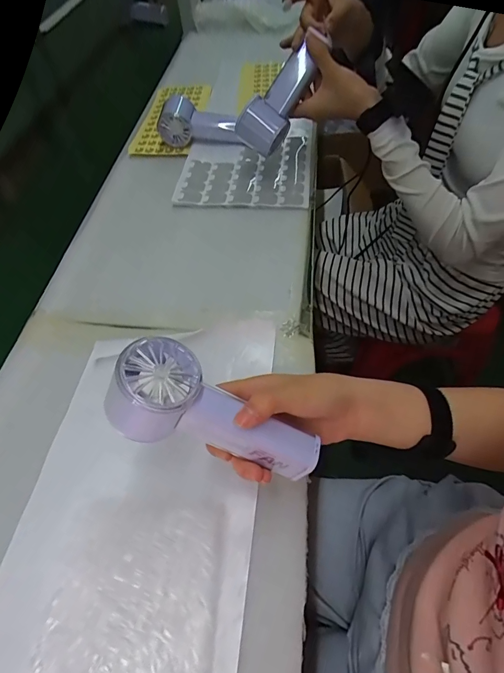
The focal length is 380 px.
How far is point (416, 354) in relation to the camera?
34.51 inches

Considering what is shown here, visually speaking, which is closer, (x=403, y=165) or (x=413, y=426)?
(x=413, y=426)

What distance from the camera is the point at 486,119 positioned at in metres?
0.477

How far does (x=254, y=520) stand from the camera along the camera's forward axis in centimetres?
31.0

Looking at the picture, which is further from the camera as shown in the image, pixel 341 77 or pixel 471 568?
pixel 341 77

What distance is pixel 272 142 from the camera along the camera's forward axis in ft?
1.689

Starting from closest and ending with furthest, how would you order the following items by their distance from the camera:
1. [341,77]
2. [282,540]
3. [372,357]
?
[282,540]
[341,77]
[372,357]

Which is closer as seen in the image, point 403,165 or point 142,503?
point 142,503

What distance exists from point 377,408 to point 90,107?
1.323 meters

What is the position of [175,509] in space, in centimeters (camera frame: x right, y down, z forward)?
(-6.1, 13.9, 30.6)

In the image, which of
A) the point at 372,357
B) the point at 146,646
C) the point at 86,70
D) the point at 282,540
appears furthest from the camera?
the point at 86,70

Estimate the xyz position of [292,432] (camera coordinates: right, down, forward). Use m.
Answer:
(0.029, 0.069, 0.273)

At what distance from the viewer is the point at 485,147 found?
51.6 centimetres

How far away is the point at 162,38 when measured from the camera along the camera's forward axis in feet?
3.324

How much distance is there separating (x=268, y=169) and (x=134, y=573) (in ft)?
1.760

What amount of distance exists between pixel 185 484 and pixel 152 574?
0.217 feet

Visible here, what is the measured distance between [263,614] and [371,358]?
0.712 m

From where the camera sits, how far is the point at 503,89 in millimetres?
439

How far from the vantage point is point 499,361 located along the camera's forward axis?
1.225 metres

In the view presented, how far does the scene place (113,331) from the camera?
432 millimetres

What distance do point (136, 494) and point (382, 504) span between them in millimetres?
326

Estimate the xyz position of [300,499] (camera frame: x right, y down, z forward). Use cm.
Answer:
(4.1, 13.7, 32.0)

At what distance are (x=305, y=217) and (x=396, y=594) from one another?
44.8cm
